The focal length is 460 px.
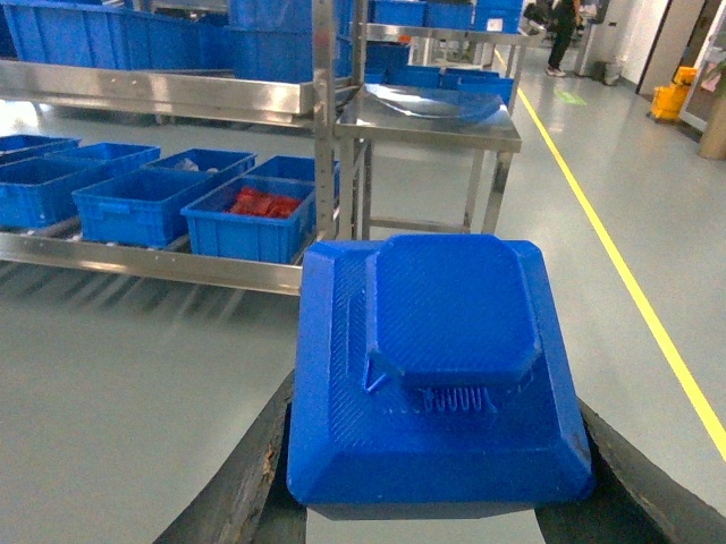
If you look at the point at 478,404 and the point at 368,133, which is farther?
the point at 368,133

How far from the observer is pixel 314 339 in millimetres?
75

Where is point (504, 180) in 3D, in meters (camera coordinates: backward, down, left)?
(-1.384, -0.310, -0.395)

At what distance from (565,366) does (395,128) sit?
53.09 inches

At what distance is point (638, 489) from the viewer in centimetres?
6.3

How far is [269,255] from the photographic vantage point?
1.456m

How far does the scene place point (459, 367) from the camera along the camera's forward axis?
0.208 ft

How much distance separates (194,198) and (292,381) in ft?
5.842

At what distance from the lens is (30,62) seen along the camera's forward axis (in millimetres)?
1189

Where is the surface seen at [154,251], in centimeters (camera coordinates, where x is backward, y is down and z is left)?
(-149.3, -10.5, 71.3)

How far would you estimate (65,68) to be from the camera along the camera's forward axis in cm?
118.6

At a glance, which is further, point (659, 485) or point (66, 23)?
point (66, 23)

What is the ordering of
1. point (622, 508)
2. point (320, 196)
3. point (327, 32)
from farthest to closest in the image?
point (320, 196), point (327, 32), point (622, 508)

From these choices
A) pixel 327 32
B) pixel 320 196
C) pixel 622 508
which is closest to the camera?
pixel 622 508

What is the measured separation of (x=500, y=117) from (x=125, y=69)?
3.733ft

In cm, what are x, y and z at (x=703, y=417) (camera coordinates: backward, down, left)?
(-151.3, 44.8, -109.7)

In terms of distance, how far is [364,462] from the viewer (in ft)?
0.217

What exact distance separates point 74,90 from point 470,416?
150.0cm

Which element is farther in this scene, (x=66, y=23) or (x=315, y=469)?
(x=66, y=23)

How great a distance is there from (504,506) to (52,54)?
161.7 cm

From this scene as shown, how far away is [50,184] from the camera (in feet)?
5.211

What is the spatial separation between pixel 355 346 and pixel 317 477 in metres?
0.020

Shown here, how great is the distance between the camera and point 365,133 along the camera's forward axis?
134.2 centimetres
